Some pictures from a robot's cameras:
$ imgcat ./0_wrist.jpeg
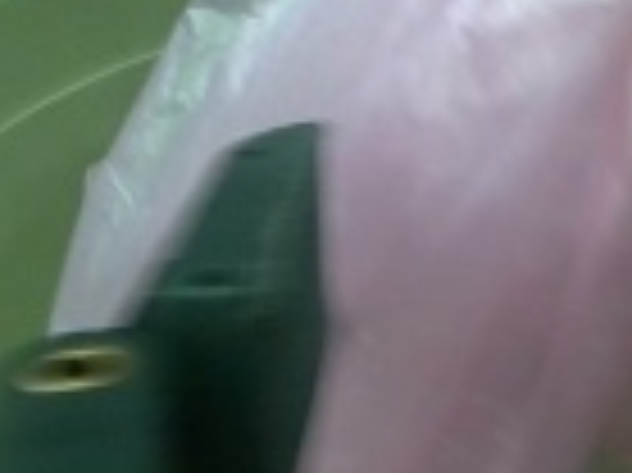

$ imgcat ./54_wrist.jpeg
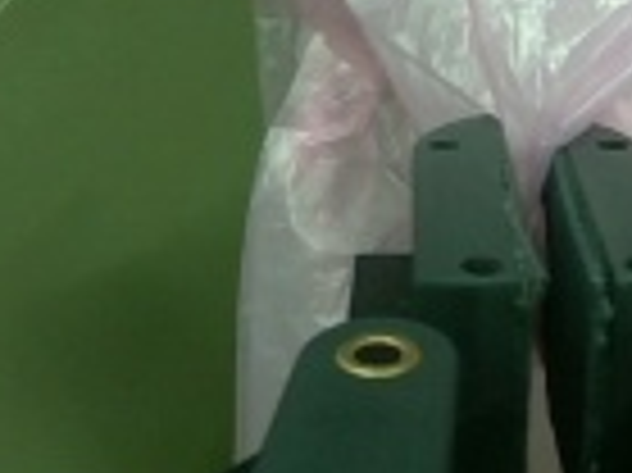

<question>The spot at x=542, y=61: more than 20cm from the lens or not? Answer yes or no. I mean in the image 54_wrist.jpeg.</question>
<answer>No</answer>
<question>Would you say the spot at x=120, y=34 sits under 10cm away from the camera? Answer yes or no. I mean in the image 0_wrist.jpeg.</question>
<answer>No</answer>
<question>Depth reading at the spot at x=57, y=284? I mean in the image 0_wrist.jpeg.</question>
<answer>That's 26.1cm.</answer>
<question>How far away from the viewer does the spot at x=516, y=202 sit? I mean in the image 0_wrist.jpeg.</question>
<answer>Estimated at 10.0cm.</answer>
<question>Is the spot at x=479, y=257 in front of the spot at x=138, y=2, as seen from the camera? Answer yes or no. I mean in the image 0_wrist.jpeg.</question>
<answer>Yes</answer>
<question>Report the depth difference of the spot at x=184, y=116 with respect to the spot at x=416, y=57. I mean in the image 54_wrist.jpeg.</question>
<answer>I'd say 13.0cm.</answer>
